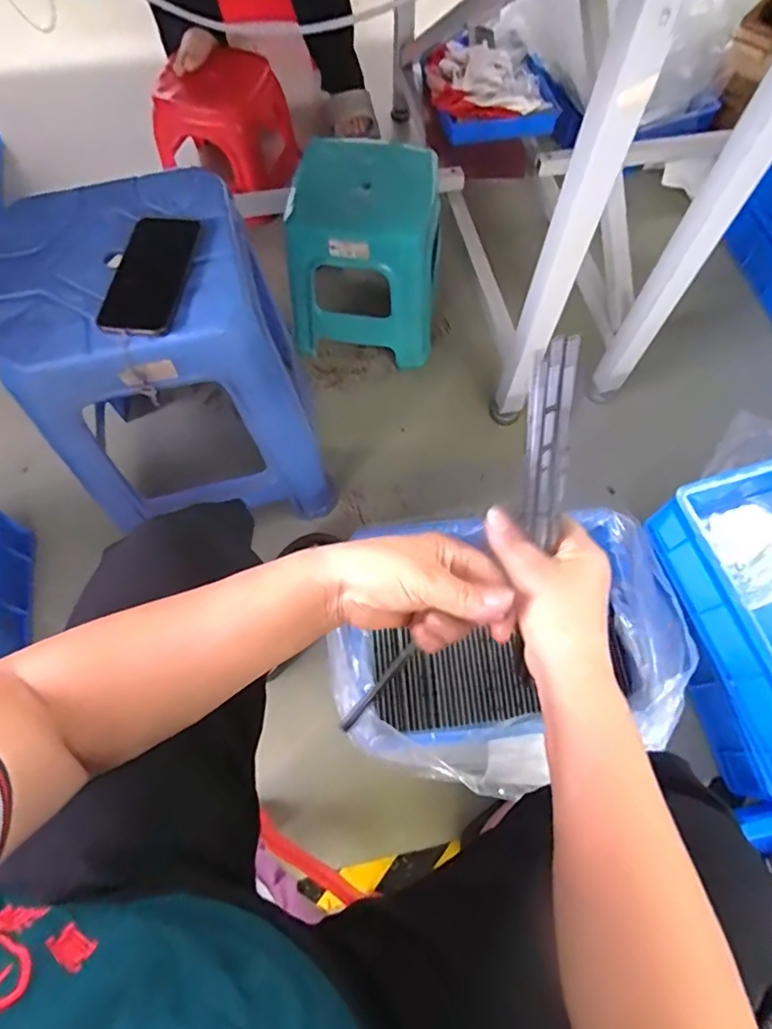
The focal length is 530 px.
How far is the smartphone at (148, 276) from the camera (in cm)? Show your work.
Edges: (174, 218), (129, 335)
Physical size across the line of sight ≈ 13.6 cm
Size in pixels = √((174 − 129)² + (335 − 218)²) = 125 px
Depth = focal length × physical size / size in pixels = 530 × 13.6 / 125 = 57.7 cm
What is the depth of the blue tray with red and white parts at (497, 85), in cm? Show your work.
Edges: (434, 109), (558, 109)
Physical size across the line of sight ≈ 25.0 cm
Size in pixels = 558 − 434 = 124 px
Depth = focal length × physical size / size in pixels = 530 × 25.0 / 124 = 106.9 cm
